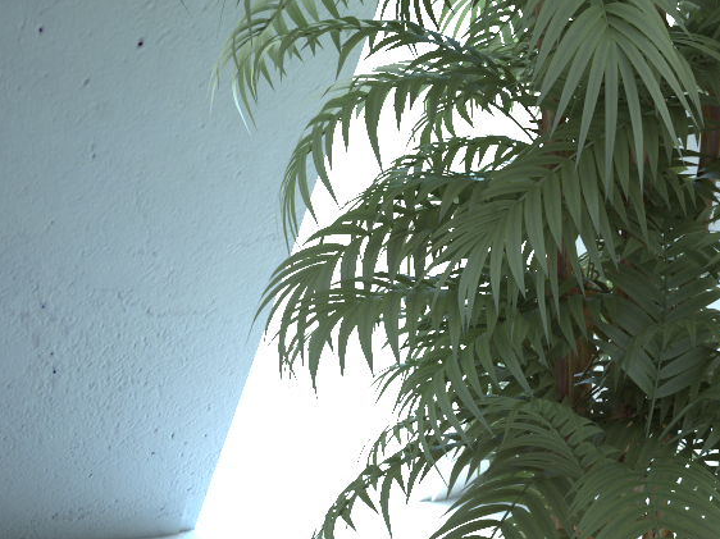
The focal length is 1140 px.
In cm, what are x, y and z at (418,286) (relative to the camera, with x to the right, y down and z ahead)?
(6, 2, 112)

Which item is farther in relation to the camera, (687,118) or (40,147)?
(40,147)

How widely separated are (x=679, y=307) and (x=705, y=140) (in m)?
0.19

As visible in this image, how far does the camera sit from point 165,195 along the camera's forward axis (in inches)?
87.7

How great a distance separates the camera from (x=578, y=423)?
109 centimetres

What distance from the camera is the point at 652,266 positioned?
119 cm

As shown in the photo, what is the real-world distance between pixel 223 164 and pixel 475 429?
3.62 feet

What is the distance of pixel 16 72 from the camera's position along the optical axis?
1932 mm

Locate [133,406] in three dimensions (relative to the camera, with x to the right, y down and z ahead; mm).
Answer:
(-511, 310, 2666)

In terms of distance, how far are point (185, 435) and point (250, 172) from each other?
838mm

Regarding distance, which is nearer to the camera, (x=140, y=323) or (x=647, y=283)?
(x=647, y=283)

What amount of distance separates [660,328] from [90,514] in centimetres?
211

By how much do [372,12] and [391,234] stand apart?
3.36 feet

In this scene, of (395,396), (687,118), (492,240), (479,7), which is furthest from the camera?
(395,396)

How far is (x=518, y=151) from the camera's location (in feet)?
4.10

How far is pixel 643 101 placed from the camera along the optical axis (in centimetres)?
118

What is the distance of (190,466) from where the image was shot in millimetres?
2909

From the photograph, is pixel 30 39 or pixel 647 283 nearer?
pixel 647 283

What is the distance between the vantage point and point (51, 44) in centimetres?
191

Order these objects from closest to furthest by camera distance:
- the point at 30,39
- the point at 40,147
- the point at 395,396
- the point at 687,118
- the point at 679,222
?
the point at 687,118 → the point at 679,222 → the point at 30,39 → the point at 40,147 → the point at 395,396

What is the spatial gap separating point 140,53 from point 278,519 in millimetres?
1645

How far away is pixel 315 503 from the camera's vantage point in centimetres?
332

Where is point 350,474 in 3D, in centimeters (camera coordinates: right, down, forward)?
(-3, 62, 352)
